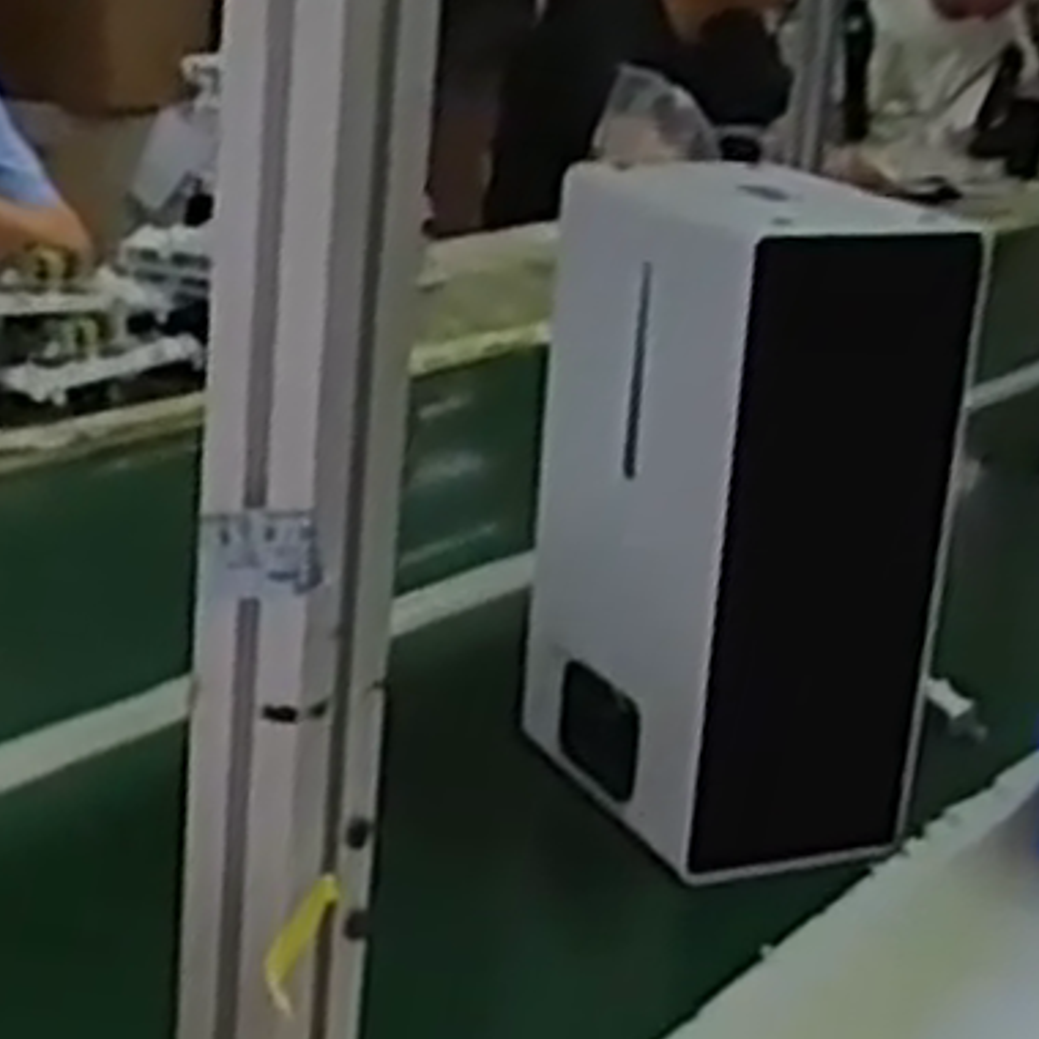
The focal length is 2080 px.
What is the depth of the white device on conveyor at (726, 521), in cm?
114.7
